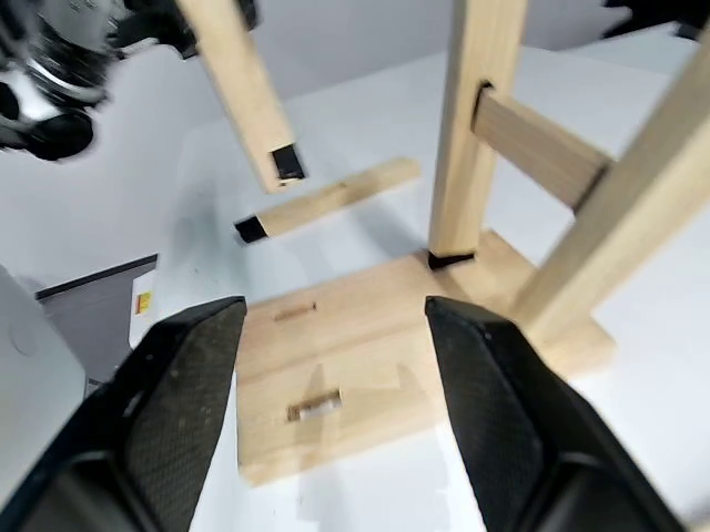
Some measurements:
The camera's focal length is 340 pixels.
distance camera the surface at [695, 162]
10.2 cm
Could you estimate how much farther the surface at [307, 297] is from the camera than the surface at [448, 190]?
4.6 cm
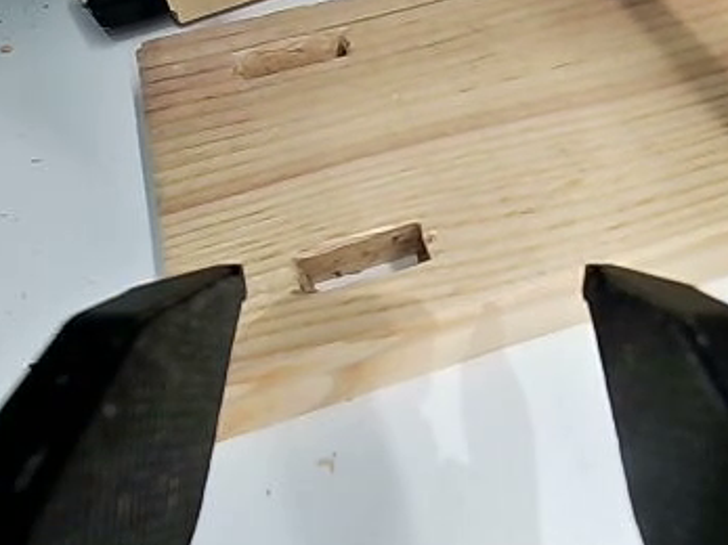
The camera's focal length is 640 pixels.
distance camera the surface at [296, 543]
15.4 cm
Could you estimate how much farther the surface at [395, 72] is from the camera than the surface at [238, 290]?
9.6 cm
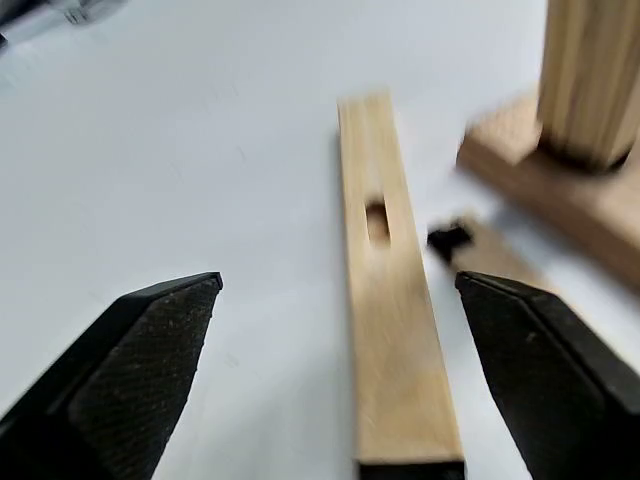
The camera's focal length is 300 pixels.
distance camera the surface at [555, 260]
14.5 cm
Could you estimate how much farther the surface at [330, 277] is from the camera than the surface at [171, 352]?
9.2 cm
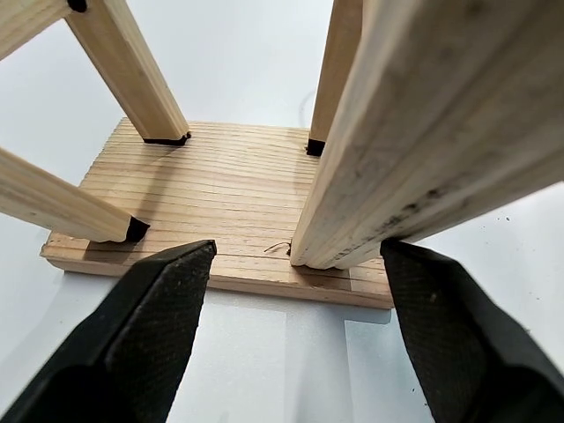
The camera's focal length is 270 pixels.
distance camera the surface at [333, 328]
16.9 cm
Could you estimate how much farther the surface at [91, 27] is from the camera than the surface at [61, 184]?
2.8 cm
